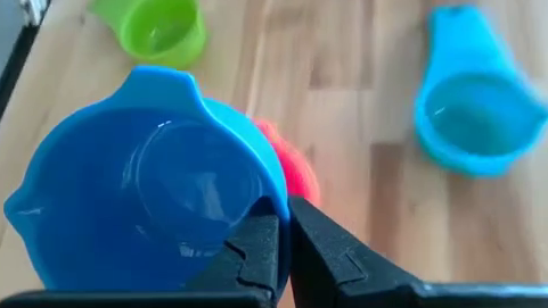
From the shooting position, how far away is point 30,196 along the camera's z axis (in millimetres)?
97

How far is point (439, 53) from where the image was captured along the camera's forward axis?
232 mm

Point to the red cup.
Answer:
(296, 174)

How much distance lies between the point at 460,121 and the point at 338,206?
9.1 cm

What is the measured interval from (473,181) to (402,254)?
0.061 metres

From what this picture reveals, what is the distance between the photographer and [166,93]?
0.290 feet

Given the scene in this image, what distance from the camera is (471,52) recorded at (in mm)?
228

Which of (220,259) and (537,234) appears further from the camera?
(537,234)

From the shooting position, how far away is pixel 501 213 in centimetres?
21.7

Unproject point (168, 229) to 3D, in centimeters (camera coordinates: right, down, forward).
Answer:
(-3.9, 2.7, 13.3)

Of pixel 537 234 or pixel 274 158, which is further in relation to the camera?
pixel 537 234

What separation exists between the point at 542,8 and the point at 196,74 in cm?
24.7

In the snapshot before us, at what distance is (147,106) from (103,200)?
1.91 inches

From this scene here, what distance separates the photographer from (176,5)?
287 mm

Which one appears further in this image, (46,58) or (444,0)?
(46,58)

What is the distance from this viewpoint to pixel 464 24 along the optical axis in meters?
0.246

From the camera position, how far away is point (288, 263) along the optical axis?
0.091 m

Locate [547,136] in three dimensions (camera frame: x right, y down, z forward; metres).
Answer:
(0.160, -0.010, 0.228)

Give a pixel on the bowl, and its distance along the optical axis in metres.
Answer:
(189, 176), 0.131 metres
